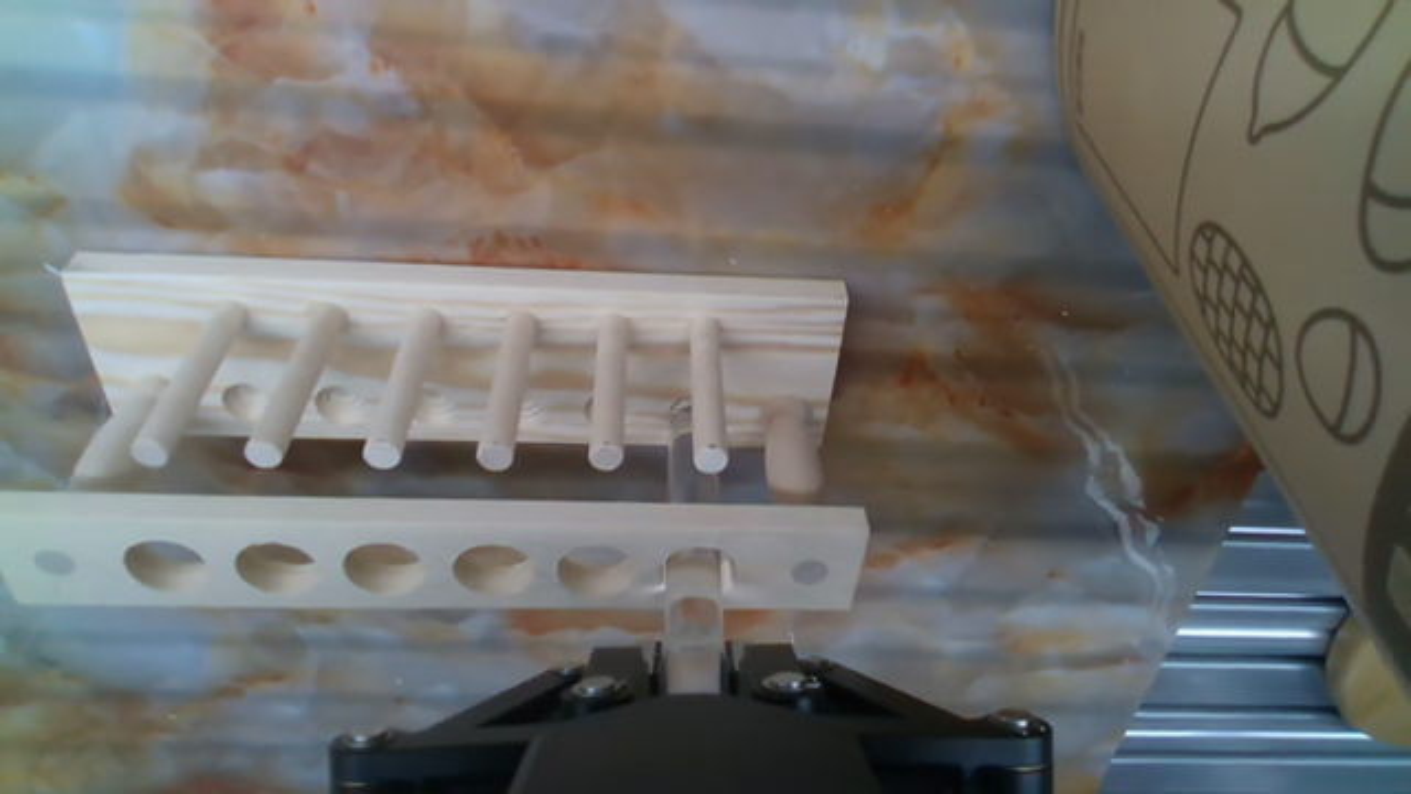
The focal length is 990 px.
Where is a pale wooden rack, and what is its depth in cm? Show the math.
Pixel: (267, 351)
Edge pixels: (101, 429), (815, 443)
Size in pixels = sqrt((815 - 101)**2 + (443 - 429)**2) = 714 px
Actual size ~ 21.8 cm
Depth = focal length * actual size / size in pixels = 990 * 21.8 / 714 = 30.2 cm
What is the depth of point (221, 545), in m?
0.268
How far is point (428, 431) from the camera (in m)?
0.339
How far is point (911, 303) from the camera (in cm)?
33.0
